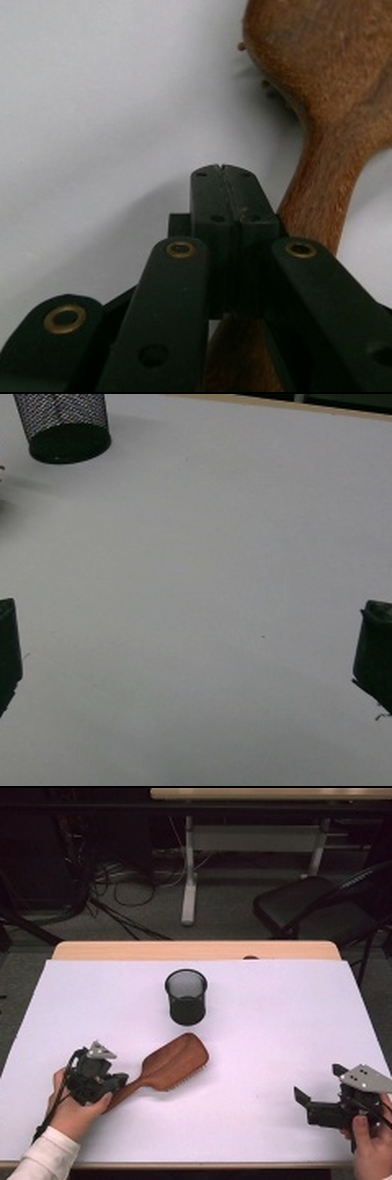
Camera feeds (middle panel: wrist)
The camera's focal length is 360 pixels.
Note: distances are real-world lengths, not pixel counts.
What's the length of the vector from point 241,434 to point 330,452? Don't use digits.
Answer: Nine centimetres
Who's farther from the camera here, point 350,734 or the cup near 61,424?
Answer: The cup near 61,424
In terms of distance from the camera, by what margin does point 241,434 exceed point 288,535? Don't use digits.
Answer: Eleven centimetres
From this vantage point, how far off is point 263,471? Don't use digits.
Answer: Thirty-one centimetres
